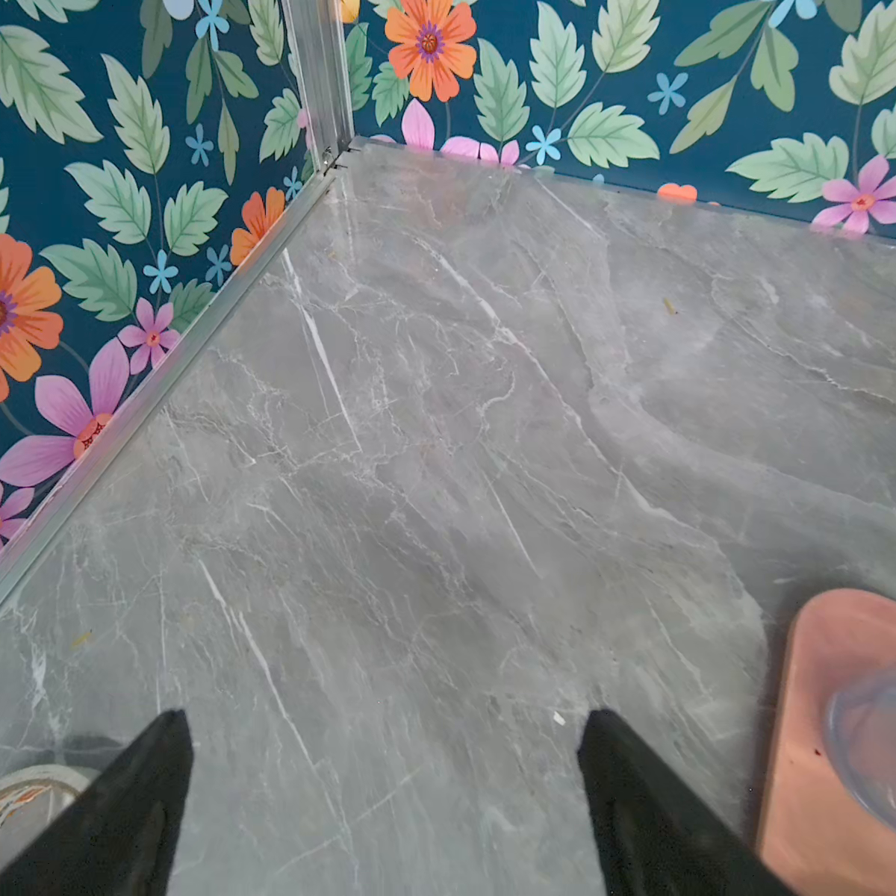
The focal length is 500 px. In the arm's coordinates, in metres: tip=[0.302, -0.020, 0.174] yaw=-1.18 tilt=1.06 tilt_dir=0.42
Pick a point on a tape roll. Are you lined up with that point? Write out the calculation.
Tape roll: at (28, 797)
Where the gripper would land if lowered vertically: (403, 786)
Error right in the picture ≈ -0.176 m
Error up in the picture ≈ -0.002 m
Picture right, in the arm's axes = (cos(yaw), sin(yaw)) = (cos(-1.18), sin(-1.18)) = (0.381, -0.925)
Picture up, in the arm's axes = (-sin(yaw), cos(yaw)) = (0.925, 0.381)
Move = error right × picture right + error up × picture up = -0.176 × (0.381, -0.925) + (-0.002) × (0.925, 0.381) = (-0.069, 0.162) m
New position = tip + move = (0.302, -0.020) + (-0.069, 0.162) = (0.233, 0.142) m
Distance to move = √((-0.069)² + 0.162²) = 0.176 m
Lined up (within 0.02 m)? 0.176 ≥ 0.02, so no
